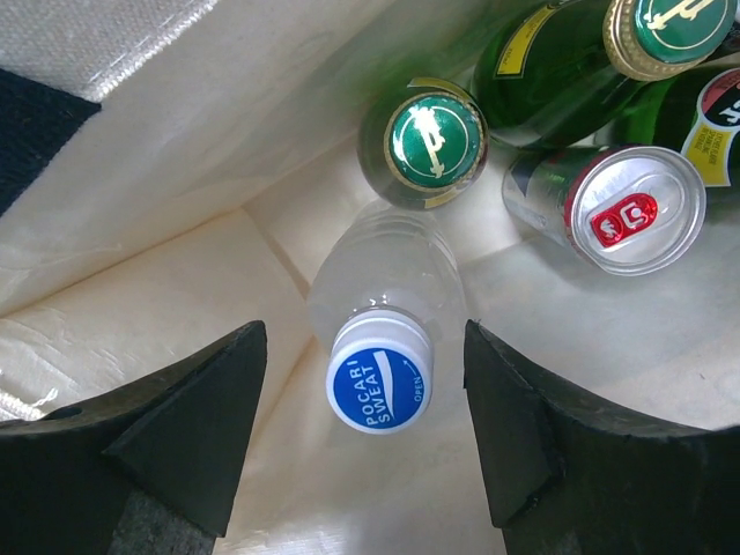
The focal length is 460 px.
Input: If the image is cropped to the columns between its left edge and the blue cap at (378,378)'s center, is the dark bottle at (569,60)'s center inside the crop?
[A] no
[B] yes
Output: [A]
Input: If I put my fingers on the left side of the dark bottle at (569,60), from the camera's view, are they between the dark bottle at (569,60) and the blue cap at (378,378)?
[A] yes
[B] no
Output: [A]
